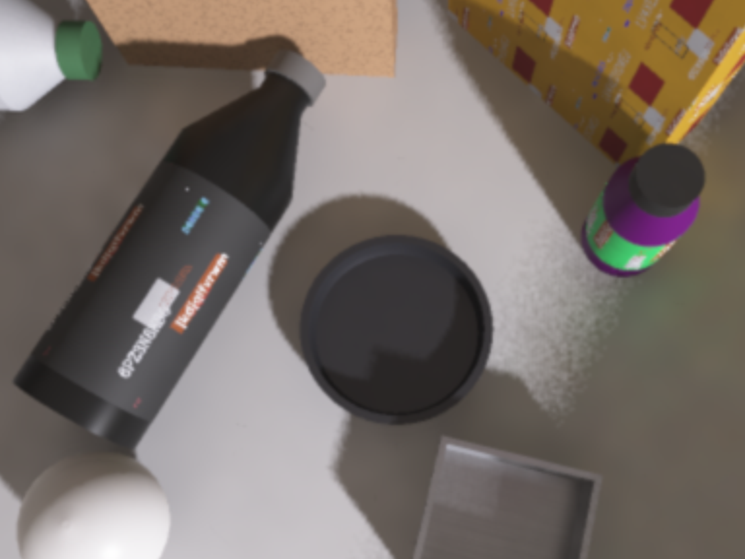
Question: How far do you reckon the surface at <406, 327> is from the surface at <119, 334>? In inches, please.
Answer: Around 5.6 inches

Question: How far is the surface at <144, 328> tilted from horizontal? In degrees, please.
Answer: Around 30 degrees

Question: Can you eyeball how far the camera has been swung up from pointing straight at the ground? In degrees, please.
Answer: Around 16 degrees

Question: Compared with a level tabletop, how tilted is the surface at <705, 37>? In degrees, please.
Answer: Around 90 degrees

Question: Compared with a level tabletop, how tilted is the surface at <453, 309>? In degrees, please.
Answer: Around 0 degrees

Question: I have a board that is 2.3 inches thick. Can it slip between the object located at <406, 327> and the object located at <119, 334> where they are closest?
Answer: No

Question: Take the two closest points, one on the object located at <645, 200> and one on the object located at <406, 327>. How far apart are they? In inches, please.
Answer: Around 2.4 inches

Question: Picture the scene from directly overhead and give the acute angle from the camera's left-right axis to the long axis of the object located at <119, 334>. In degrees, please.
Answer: Around 60 degrees

